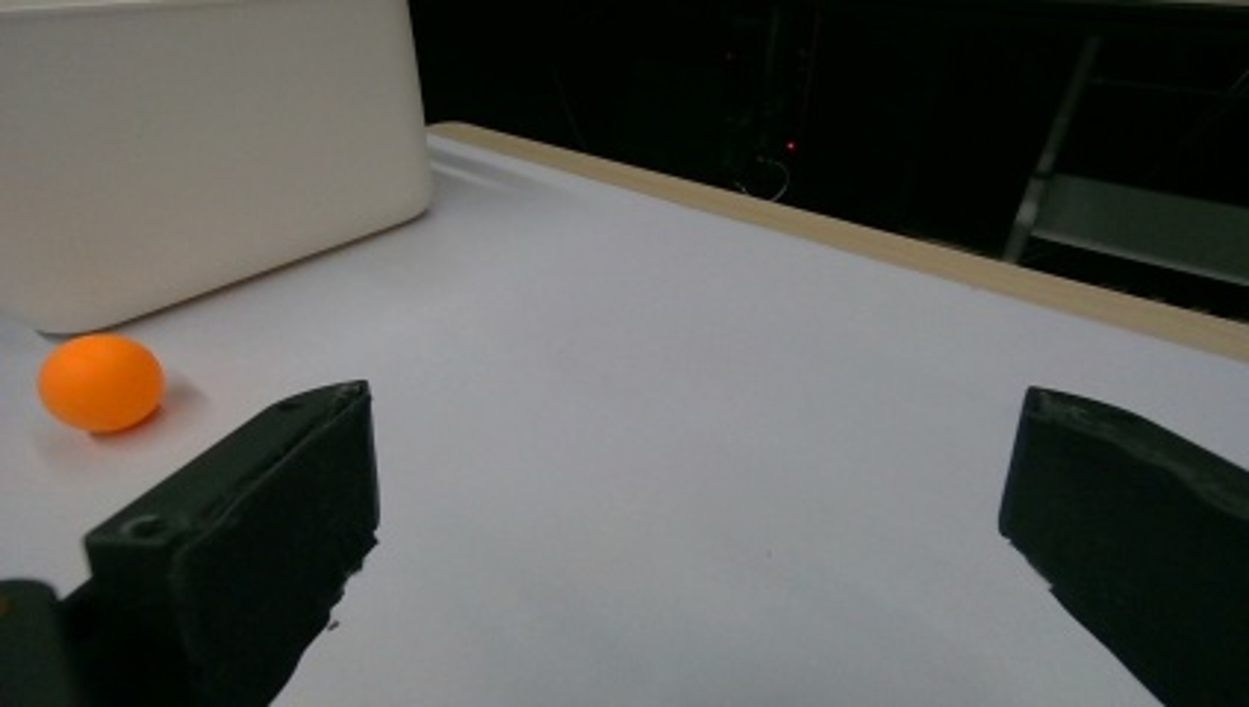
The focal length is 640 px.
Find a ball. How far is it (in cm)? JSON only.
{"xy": [101, 384], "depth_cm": 24.8}
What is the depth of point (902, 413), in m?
0.26
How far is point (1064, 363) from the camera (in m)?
0.28
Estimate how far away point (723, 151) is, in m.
1.46
